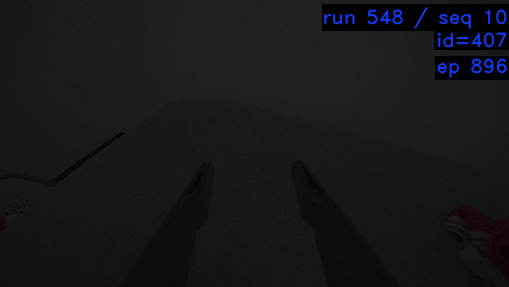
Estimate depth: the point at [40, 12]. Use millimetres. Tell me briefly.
Approximately 454 mm.

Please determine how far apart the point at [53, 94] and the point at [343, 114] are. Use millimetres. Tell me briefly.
Approximately 846 mm.

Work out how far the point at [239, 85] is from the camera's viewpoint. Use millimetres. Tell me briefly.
The point at [239, 85] sits about 579 mm away.

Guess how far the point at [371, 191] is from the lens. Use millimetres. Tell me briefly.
Roughly 261 mm.

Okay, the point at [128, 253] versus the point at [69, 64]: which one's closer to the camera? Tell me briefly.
Pretty sure it's the point at [128, 253].

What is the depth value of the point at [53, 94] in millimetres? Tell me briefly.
Estimated at 539 mm.

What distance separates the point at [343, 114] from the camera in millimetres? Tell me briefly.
Estimated at 572 mm.

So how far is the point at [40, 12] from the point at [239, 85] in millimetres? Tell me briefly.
Around 541 mm.

